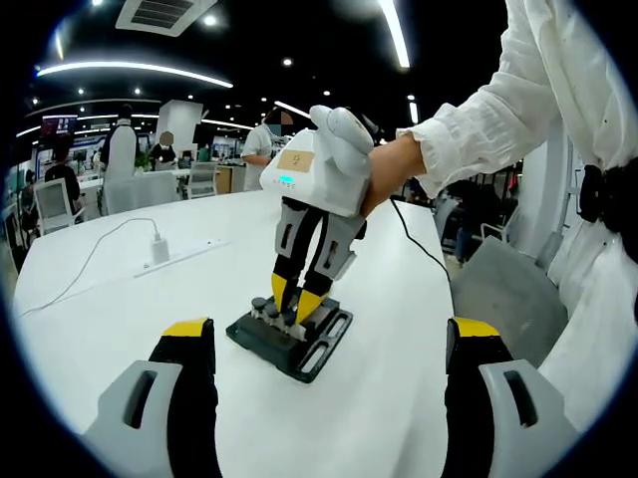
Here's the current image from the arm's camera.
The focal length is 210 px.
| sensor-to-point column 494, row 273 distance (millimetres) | 323 |
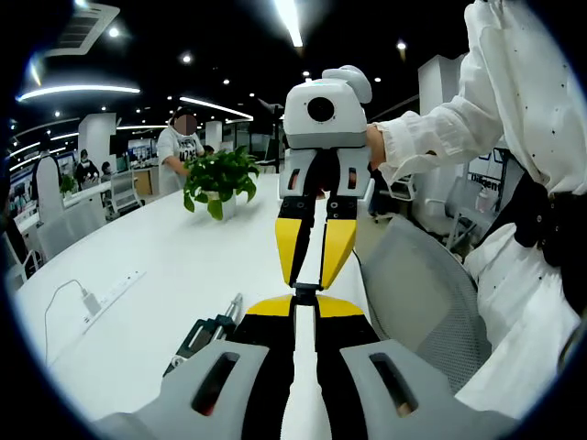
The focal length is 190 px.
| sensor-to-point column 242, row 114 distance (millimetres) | 5272 |
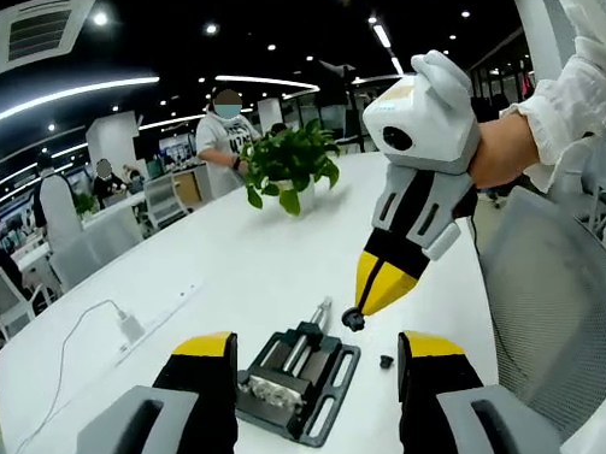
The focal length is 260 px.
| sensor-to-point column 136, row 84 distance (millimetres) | 3741 |
